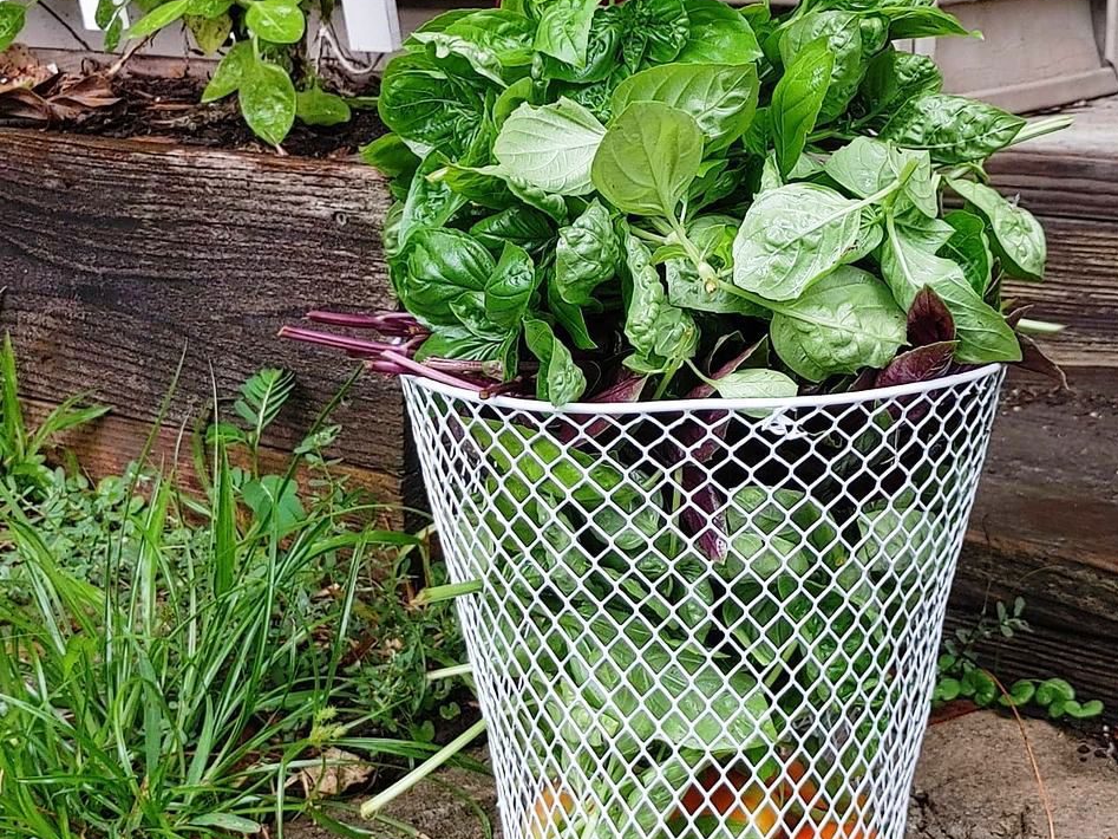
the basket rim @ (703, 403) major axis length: 24.6 cm.
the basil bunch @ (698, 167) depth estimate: 91.0 cm.
